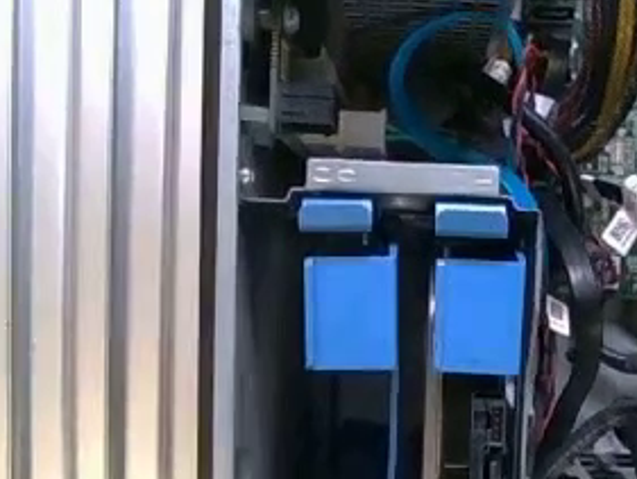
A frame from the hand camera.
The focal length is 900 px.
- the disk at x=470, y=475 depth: 20.8 cm
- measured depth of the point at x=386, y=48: 29.2 cm
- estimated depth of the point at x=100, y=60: 37.7 cm
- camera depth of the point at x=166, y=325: 37.0 cm
